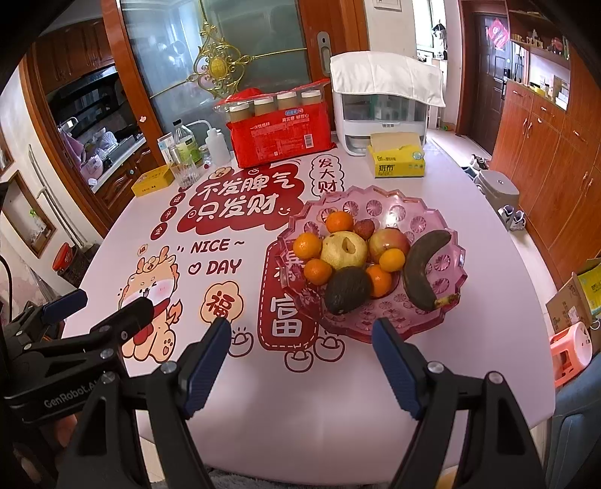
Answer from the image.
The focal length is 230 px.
[request] Determine the physical width of the dark avocado.
A. 65 mm
B. 33 mm
C. 17 mm
[reply] A
[request] What's the distance between the apple @ (388, 245) and the blackened banana @ (422, 272)?
A. 63 mm
B. 655 mm
C. 138 mm
D. 301 mm
[reply] A
[request] Which lies at a shorter distance from the camera: the dark avocado or the cloth?
A. the dark avocado
B. the cloth
[reply] A
